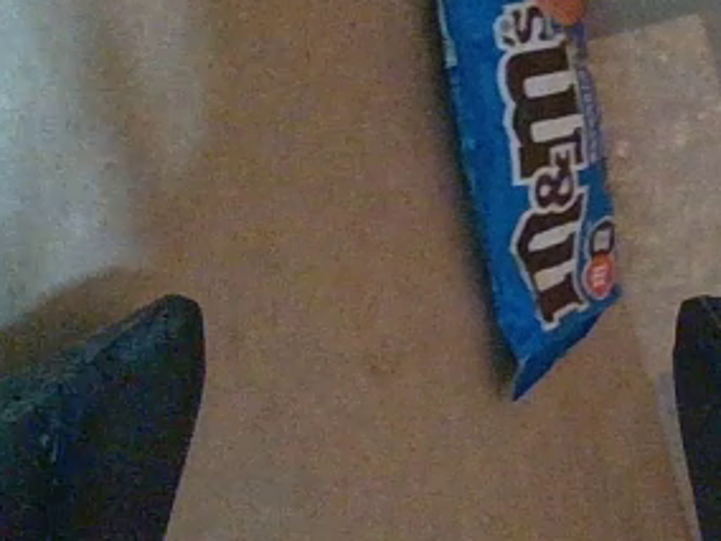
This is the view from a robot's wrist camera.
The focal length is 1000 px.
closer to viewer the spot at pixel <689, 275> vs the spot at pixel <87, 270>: the spot at pixel <87, 270>
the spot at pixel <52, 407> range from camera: 4.0in
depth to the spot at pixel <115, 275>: 6.1in
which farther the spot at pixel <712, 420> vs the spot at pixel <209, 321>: the spot at pixel <209, 321>
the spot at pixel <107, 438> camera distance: 4.5in
